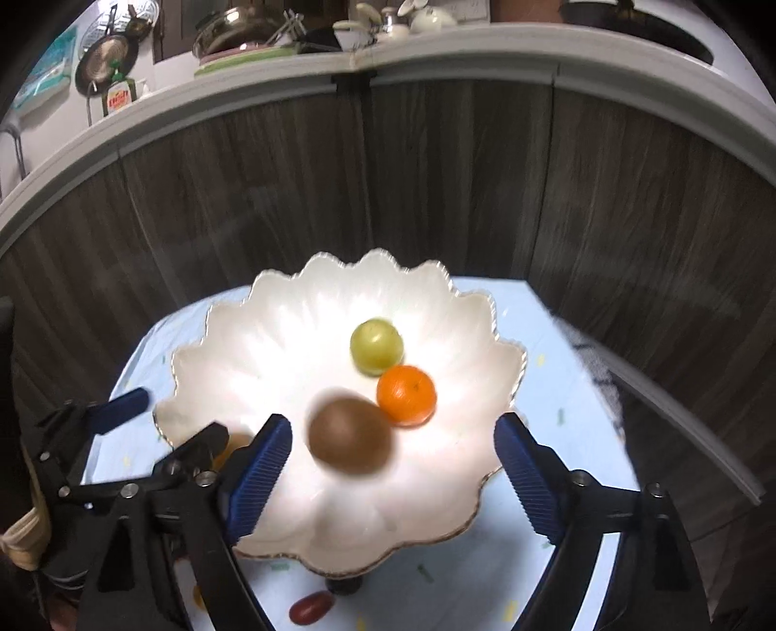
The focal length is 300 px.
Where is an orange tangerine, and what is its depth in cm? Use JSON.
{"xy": [407, 396], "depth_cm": 21.8}
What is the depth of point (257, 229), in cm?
48.2
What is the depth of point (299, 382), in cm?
27.2
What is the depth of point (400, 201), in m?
0.528
